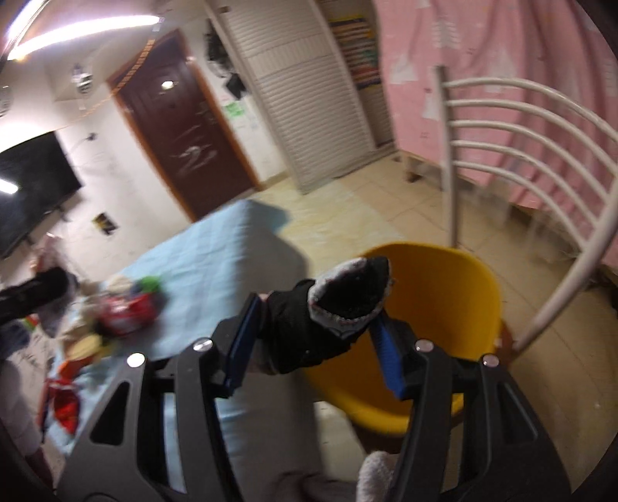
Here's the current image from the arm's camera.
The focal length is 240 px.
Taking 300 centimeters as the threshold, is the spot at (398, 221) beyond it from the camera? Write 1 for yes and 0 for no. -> 0
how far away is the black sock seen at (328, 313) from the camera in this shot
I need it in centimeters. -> 8.6
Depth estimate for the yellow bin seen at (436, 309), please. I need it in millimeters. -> 347
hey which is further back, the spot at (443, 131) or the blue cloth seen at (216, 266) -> spot at (443, 131)
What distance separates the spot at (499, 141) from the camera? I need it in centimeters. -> 69.8
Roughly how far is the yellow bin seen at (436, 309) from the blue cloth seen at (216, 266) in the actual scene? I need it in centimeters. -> 33.7
